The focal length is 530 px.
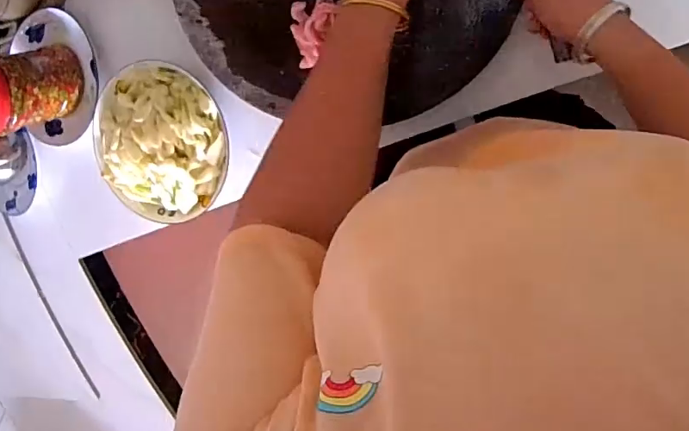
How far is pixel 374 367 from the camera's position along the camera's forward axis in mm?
223

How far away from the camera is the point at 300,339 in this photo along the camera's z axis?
285mm

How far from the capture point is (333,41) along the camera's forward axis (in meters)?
0.418

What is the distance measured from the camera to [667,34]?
0.452 meters

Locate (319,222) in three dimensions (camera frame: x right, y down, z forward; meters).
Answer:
(-0.017, 0.004, 0.358)

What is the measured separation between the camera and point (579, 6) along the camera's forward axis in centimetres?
38.9

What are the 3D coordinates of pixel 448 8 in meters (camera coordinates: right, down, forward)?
(0.100, -0.201, 0.481)

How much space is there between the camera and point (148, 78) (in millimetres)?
582

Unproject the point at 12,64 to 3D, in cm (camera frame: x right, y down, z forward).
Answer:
(-41.0, -17.1, 53.3)

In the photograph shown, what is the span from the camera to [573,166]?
27.0 centimetres

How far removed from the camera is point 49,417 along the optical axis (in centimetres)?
99.0

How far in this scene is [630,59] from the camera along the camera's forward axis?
1.196ft

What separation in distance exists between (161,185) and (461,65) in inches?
14.48
